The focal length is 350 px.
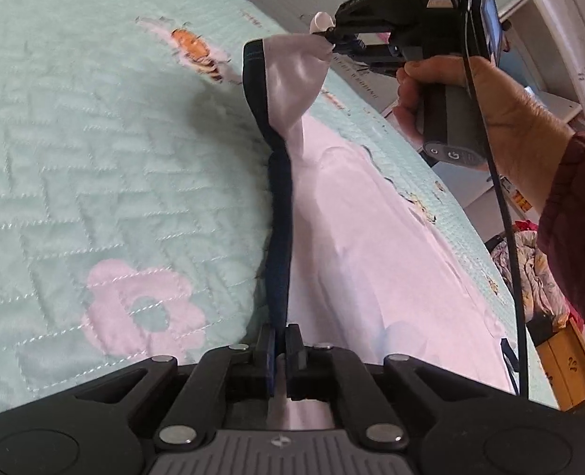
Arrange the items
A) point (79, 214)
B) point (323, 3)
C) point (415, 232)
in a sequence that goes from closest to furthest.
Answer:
1. point (79, 214)
2. point (415, 232)
3. point (323, 3)

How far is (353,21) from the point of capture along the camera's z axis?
0.262 metres

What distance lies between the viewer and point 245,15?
0.760 m

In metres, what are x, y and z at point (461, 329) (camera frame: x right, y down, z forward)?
(0.221, 0.118, 0.410)

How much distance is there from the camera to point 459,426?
5.7 cm

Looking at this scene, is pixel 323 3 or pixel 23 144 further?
pixel 323 3

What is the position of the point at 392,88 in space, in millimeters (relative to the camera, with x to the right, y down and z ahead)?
(693, -1024, 2201)

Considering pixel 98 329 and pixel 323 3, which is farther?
pixel 323 3

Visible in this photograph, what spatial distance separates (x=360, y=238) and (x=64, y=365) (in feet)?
0.939

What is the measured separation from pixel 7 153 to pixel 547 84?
3857 millimetres

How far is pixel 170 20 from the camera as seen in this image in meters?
0.355

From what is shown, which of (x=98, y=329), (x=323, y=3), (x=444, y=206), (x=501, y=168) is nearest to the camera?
(x=98, y=329)

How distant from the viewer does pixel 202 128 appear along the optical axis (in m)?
0.248

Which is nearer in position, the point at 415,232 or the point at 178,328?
the point at 178,328

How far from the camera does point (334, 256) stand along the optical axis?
0.899ft

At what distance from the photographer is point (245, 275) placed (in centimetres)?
18.4

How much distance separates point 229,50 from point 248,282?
399mm

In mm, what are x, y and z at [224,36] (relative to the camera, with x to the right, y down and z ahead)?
(-103, -316, 480)

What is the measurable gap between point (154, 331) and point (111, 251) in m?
0.037

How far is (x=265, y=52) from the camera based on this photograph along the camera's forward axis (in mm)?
257

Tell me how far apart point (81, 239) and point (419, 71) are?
0.233 metres

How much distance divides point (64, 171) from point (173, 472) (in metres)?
0.135

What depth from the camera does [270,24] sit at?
3.182 ft
